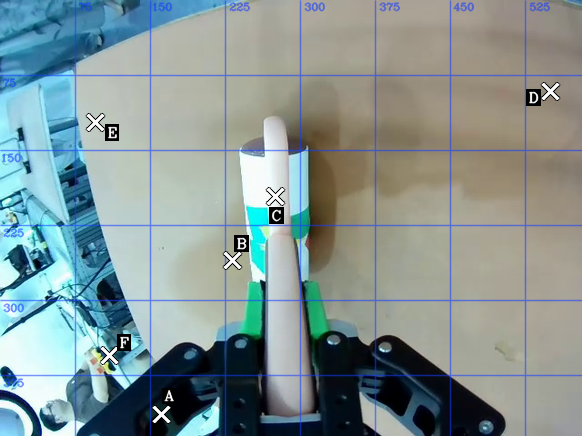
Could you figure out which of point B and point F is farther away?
point F
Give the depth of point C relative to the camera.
~171 mm
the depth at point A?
~83 mm
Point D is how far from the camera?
~116 mm
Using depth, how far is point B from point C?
~155 mm
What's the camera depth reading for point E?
~378 mm
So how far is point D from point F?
~1859 mm
